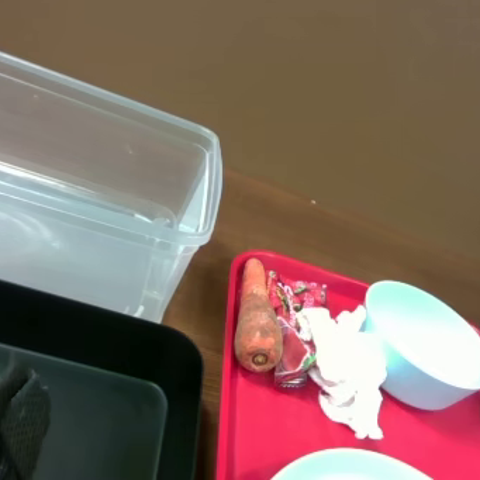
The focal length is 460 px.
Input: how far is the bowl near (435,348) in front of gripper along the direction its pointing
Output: about 9.8 in
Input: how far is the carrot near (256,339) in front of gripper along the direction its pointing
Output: about 6.9 in
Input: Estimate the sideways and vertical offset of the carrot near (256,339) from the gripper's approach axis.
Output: left by 0.2 in, down by 5.2 in
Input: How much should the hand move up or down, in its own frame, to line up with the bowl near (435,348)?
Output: down by 8.1 in
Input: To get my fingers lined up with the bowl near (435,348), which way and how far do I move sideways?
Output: right by 6.0 in
